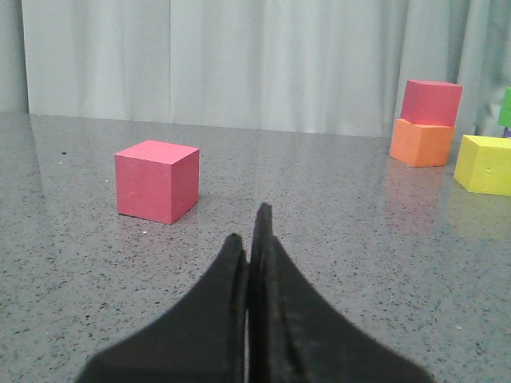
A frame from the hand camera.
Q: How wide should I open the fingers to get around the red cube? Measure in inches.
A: About 3.2 in.
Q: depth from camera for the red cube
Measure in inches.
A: About 14.1 in.
